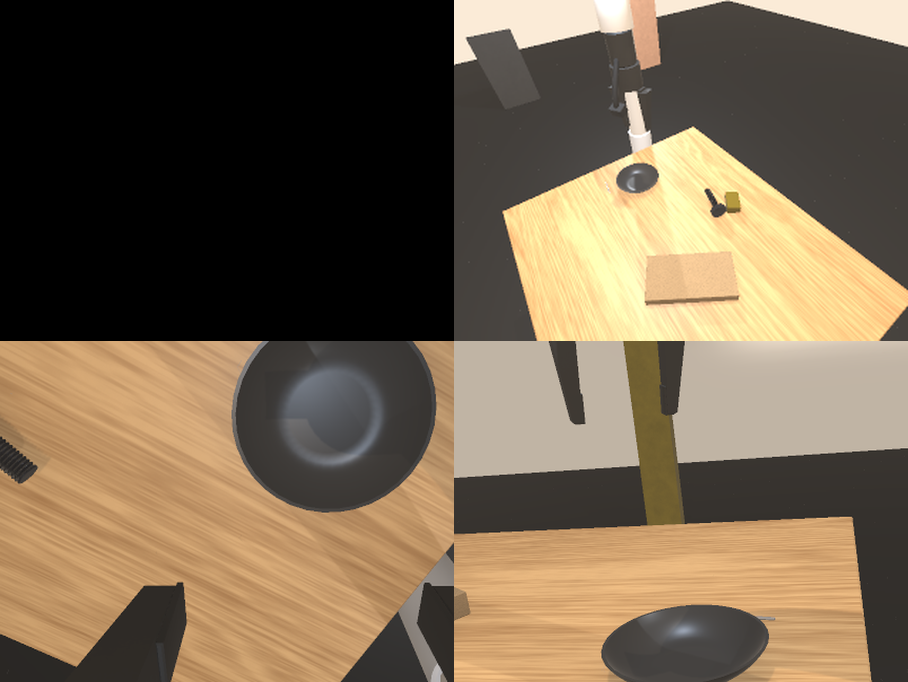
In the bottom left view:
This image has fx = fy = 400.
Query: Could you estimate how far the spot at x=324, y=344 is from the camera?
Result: approximately 27.2 cm
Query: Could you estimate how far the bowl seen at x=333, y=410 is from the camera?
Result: approximately 29.4 cm
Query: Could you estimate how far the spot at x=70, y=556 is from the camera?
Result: approximately 38.3 cm
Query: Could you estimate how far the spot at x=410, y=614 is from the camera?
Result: approximately 42.8 cm
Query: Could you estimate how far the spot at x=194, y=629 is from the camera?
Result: approximately 39.8 cm
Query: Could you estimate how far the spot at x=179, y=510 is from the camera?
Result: approximately 34.9 cm
